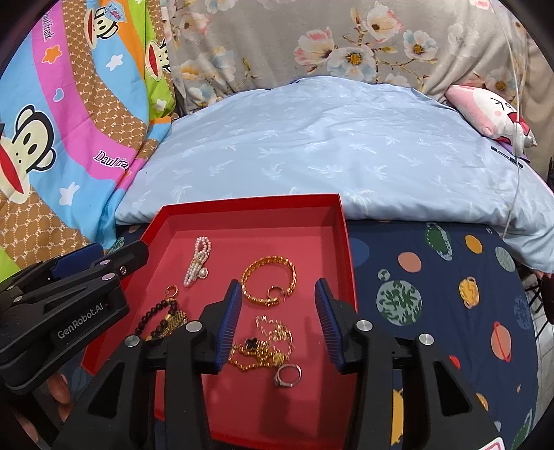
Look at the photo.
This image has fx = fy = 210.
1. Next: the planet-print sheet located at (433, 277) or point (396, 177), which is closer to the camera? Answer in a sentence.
Out of the planet-print sheet located at (433, 277) and point (396, 177), closest to the camera is the planet-print sheet located at (433, 277).
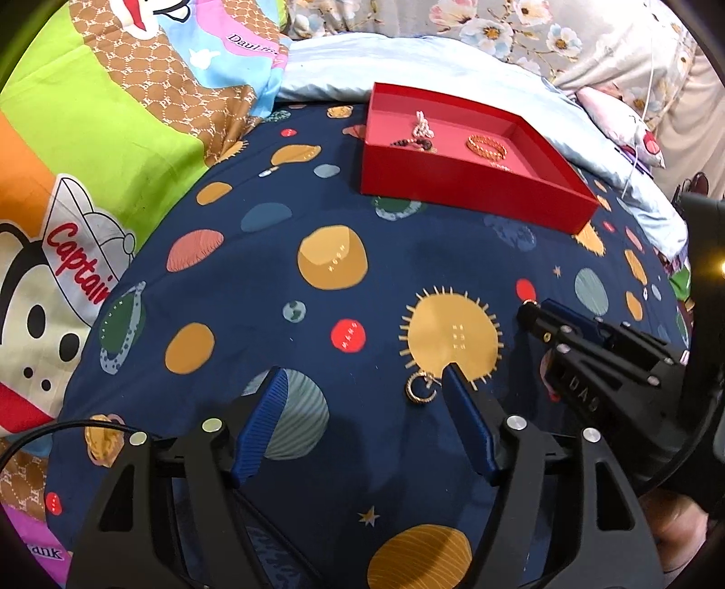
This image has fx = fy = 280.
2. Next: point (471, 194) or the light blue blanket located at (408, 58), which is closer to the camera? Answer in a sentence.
Out of point (471, 194) and the light blue blanket located at (408, 58), closest to the camera is point (471, 194).
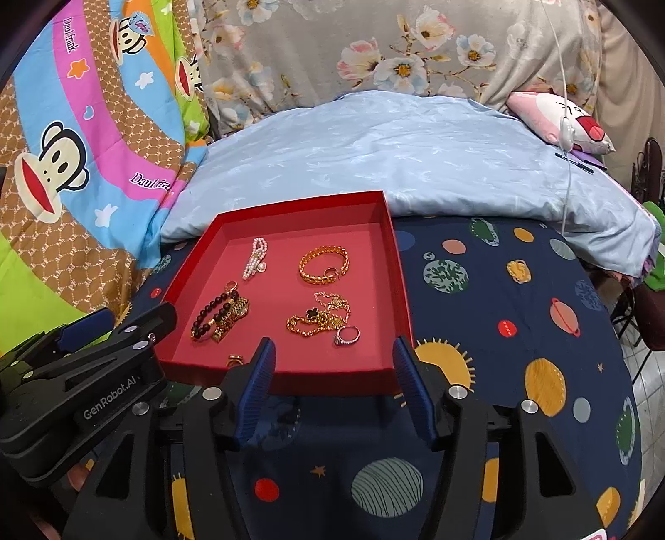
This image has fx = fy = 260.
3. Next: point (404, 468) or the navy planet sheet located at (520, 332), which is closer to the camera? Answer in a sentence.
Out of point (404, 468) and the navy planet sheet located at (520, 332), closest to the camera is point (404, 468).
